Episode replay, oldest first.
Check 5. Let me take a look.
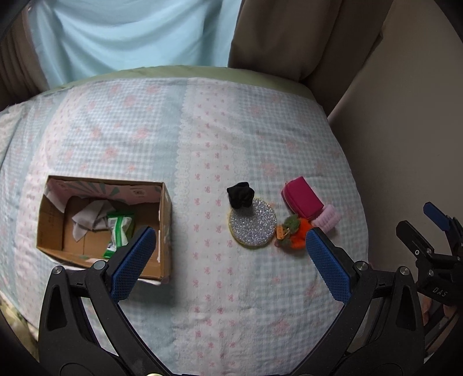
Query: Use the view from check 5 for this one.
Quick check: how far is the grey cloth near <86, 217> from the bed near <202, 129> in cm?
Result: 37.6
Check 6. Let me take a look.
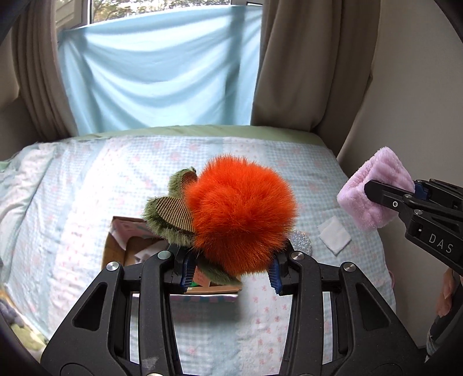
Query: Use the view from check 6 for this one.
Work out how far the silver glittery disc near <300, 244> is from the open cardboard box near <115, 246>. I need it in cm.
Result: 50.0
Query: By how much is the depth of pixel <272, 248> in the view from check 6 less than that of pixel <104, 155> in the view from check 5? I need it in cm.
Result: 31.5
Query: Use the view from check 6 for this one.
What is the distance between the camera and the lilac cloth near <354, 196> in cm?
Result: 13.5
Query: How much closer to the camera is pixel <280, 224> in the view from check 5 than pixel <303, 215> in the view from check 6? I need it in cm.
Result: 14.5
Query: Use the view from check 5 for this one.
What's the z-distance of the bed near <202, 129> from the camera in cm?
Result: 47.4
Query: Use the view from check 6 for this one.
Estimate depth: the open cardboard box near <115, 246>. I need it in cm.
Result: 35.9
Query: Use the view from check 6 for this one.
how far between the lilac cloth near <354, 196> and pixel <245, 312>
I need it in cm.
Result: 37.8
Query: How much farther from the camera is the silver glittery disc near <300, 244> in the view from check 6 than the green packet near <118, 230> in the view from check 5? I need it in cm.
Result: 16.2
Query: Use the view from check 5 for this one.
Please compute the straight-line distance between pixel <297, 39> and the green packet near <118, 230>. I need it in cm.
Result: 81.4
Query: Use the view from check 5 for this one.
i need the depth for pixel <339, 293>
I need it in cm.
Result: 6.2
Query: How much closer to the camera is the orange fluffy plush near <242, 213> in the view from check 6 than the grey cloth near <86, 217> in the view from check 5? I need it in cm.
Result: 22.0
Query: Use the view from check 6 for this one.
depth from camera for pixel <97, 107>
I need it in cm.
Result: 86.5
